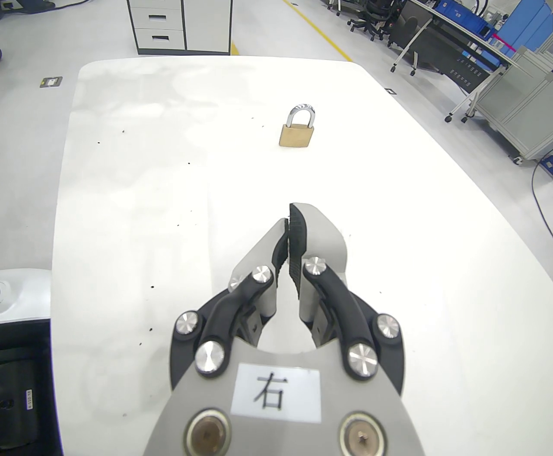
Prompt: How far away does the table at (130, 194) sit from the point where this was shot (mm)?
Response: Roughly 224 millimetres from the viewpoint.

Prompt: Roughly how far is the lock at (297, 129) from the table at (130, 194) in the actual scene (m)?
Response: That's roughly 0.227 metres.

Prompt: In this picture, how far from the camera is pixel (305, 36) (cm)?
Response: Its depth is about 261.2 centimetres.

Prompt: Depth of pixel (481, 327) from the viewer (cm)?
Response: Maybe 21.5 centimetres.

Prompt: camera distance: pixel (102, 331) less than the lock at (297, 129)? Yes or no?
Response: Yes

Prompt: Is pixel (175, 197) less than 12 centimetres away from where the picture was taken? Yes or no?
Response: No

